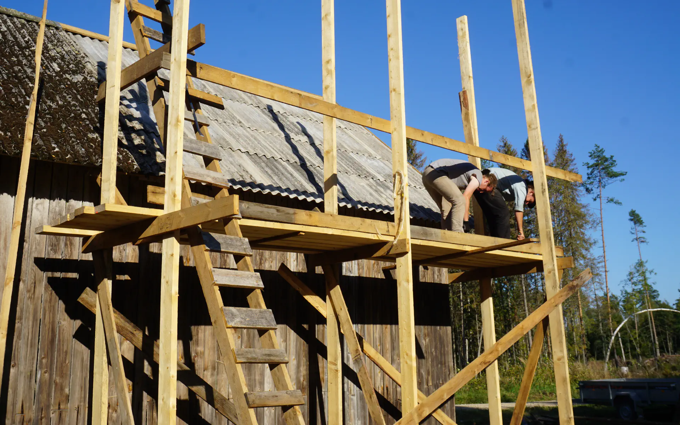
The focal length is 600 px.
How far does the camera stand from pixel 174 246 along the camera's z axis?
5.02 meters

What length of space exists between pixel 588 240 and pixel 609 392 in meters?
23.9

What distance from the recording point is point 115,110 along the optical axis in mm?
5492

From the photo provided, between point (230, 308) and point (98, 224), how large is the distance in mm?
1556

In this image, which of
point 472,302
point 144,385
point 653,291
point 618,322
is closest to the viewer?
point 144,385

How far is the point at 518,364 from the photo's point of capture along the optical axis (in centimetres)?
3069

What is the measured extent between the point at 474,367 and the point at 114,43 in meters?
5.17

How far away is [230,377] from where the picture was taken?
16.0ft

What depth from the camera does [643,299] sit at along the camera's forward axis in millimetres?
60219

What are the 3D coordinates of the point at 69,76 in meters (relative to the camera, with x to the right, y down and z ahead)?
(-3.41, -1.72, 7.56)

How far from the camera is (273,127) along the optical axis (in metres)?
9.89

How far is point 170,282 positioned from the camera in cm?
490

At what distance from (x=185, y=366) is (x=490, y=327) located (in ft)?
15.0

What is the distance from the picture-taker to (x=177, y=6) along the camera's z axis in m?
5.30

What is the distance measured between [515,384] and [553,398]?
361 centimetres

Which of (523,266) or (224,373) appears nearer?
(224,373)

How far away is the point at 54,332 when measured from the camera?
237 inches

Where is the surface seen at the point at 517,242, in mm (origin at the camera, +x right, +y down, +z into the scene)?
(2108, 350, 7109)

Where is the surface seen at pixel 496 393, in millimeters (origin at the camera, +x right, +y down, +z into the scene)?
(2199, 2542, 8422)

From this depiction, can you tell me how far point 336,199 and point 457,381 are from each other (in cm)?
241

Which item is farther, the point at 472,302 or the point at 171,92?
the point at 472,302

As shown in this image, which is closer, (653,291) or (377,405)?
(377,405)

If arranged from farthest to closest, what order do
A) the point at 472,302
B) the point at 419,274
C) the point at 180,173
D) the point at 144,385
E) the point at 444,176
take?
the point at 472,302 > the point at 419,274 > the point at 444,176 > the point at 144,385 > the point at 180,173
